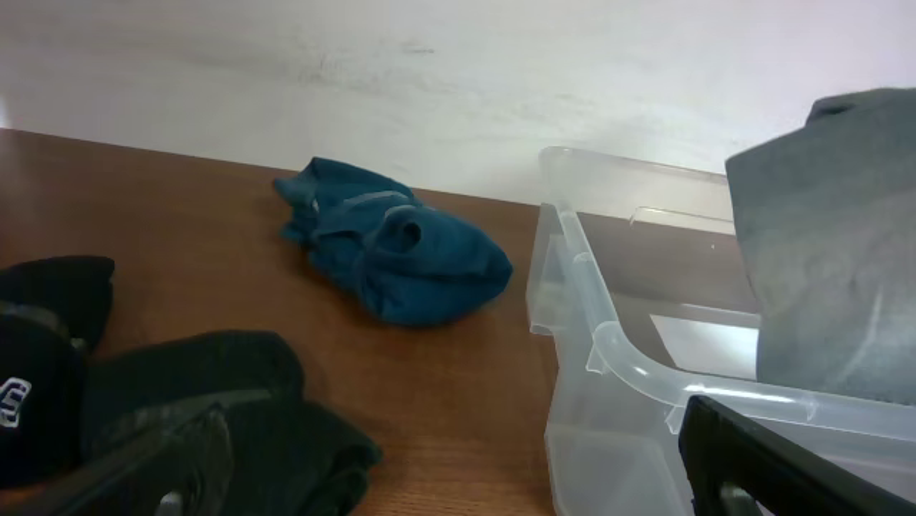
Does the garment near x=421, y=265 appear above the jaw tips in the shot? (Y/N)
Y.
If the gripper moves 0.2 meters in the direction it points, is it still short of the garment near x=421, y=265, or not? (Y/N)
Y.
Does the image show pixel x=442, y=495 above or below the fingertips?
Below.
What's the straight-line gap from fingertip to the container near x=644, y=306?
Roughly 39.8 centimeters.
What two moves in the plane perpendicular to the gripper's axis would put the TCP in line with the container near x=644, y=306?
Right 17.9 centimeters; down 16.7 centimeters.
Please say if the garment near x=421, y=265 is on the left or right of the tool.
Left.
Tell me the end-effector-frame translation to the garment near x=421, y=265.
Left 3.0 centimeters; down 9.1 centimeters; forward 25.1 centimeters.
